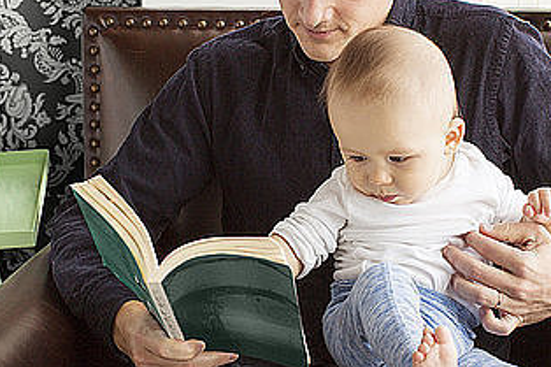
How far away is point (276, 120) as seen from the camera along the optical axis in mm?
1779

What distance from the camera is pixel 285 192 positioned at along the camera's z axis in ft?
5.82

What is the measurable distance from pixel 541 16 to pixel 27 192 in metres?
0.98

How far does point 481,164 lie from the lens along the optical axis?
5.40 ft

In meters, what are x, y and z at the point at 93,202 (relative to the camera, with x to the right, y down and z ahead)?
(-0.21, 0.02, 1.53)

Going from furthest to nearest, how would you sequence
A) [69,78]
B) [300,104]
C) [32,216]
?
[69,78] > [32,216] > [300,104]

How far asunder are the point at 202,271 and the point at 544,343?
56 cm

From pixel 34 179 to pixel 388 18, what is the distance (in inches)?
38.2

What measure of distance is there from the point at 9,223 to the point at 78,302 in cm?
51

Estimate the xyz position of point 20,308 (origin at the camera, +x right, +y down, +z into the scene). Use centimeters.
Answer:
(-32, 16, 172)

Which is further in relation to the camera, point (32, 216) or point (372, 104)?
point (32, 216)

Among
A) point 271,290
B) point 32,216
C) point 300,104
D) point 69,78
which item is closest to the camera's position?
point 271,290

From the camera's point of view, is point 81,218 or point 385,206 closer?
point 385,206

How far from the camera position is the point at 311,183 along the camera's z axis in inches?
69.1

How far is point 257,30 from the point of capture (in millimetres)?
1866

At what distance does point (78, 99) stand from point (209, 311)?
4.09ft

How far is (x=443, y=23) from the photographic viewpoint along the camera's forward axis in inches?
69.5

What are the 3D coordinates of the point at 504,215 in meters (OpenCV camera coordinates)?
(0.28, 0.04, 1.64)

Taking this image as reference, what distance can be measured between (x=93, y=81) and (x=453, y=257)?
71cm

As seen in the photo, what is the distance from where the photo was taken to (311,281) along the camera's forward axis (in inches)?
69.8

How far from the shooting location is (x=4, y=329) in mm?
1654

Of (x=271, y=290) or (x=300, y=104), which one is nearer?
(x=271, y=290)

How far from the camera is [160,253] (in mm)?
1944
